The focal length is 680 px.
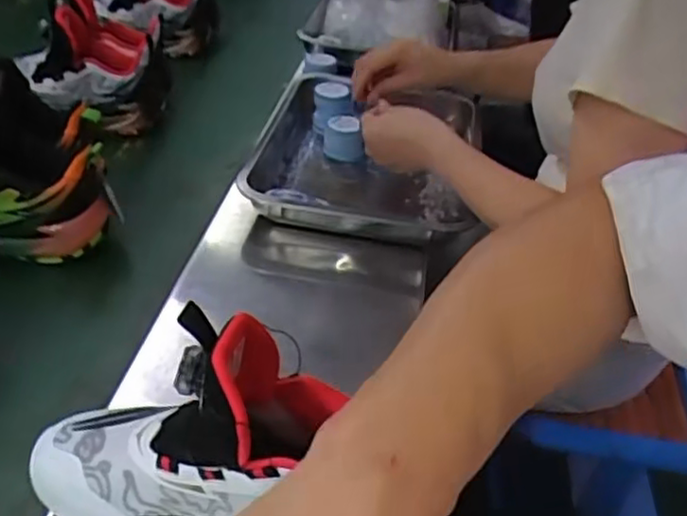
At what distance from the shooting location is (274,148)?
86.6 cm

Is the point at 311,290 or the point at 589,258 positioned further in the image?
the point at 311,290

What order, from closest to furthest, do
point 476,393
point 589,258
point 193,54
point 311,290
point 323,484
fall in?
point 323,484, point 476,393, point 589,258, point 311,290, point 193,54

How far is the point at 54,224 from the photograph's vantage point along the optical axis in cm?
67.7

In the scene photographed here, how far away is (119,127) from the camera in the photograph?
0.890 meters

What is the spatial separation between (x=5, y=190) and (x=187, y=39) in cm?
58.2

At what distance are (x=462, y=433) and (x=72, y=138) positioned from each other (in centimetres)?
60.0

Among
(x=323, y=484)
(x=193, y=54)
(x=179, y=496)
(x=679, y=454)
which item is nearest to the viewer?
(x=323, y=484)

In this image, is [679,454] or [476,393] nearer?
[476,393]

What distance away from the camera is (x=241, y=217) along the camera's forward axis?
73.8cm

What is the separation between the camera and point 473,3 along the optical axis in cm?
243.0

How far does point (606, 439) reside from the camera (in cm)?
82.7

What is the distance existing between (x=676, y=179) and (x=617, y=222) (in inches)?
1.34

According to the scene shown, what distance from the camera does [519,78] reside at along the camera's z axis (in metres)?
0.962

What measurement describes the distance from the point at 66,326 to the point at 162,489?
28.7 cm

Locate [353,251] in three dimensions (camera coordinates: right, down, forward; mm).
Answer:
(10, -7, 716)

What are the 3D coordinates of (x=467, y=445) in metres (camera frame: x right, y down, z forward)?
(0.051, 0.077, 0.280)

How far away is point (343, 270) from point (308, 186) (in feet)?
0.414

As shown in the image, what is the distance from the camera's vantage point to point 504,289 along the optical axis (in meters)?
0.333

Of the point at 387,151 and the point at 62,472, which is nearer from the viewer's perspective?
the point at 62,472

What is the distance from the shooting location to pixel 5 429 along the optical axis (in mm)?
544

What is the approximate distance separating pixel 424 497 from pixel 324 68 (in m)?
0.794

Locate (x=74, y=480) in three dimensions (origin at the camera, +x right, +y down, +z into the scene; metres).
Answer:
(-0.165, 0.136, 0.420)
